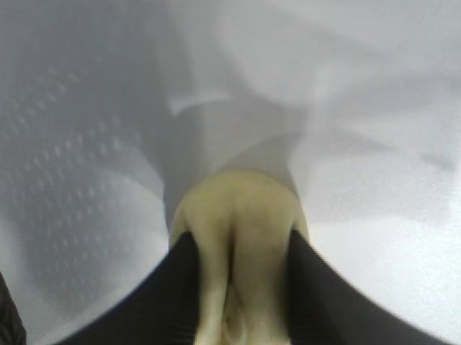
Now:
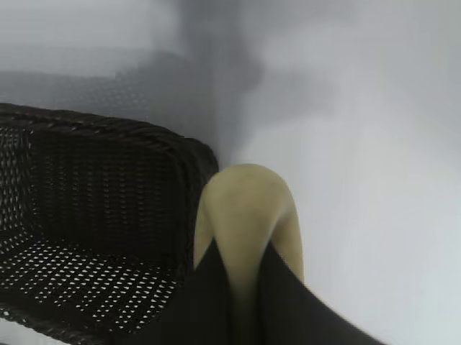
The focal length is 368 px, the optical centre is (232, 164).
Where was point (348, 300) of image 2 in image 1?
out of view
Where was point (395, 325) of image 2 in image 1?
out of view
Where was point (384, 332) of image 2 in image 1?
out of view
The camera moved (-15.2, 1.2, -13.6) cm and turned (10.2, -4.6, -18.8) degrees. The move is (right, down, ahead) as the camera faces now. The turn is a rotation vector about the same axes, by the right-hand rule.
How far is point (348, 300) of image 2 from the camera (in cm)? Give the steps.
In image 1: out of view, so can't triangulate
Depth: about 29.3 cm
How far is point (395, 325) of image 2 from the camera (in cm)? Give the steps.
In image 1: out of view, so can't triangulate
Depth: about 28.3 cm
